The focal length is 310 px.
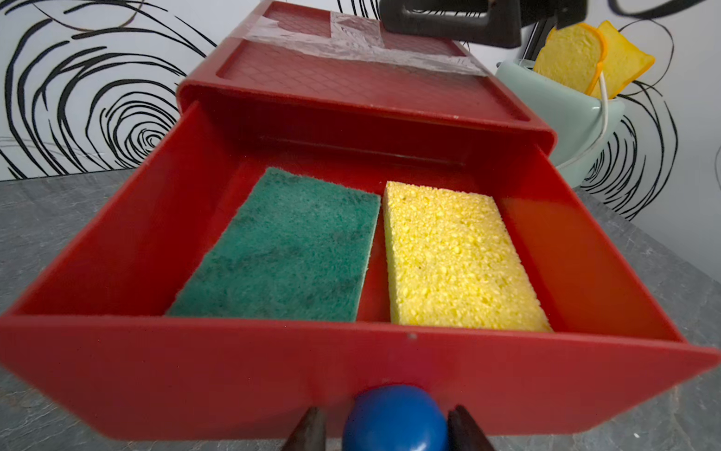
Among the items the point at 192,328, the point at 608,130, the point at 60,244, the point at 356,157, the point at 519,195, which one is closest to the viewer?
the point at 192,328

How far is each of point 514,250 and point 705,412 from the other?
1.138ft

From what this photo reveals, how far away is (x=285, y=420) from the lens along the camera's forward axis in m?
0.106

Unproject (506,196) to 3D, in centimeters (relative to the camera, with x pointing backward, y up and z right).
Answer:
(-19.0, 1.6, 9.2)

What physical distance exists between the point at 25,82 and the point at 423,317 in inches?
21.67

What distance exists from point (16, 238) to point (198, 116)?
356 mm

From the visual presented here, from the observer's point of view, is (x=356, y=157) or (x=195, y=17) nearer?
(x=356, y=157)

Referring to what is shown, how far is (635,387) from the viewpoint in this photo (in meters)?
0.098

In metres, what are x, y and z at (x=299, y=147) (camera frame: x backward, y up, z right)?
(-0.222, 0.049, -0.041)

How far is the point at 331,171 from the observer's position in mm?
208

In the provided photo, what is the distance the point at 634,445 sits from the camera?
26.0 cm

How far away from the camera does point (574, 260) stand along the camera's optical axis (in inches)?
5.34

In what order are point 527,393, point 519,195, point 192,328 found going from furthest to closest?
point 519,195
point 527,393
point 192,328

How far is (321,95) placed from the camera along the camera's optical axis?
159 mm

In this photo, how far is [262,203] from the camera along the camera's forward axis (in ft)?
0.558

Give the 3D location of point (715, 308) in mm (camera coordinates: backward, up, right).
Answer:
(-401, -111, 508)

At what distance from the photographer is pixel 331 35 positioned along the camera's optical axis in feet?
0.779

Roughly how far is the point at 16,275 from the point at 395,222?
0.387 meters

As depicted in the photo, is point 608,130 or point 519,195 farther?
point 608,130

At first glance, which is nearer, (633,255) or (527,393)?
(527,393)

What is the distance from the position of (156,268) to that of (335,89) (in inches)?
4.45

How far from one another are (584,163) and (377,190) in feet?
1.623

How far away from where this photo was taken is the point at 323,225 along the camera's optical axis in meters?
0.164
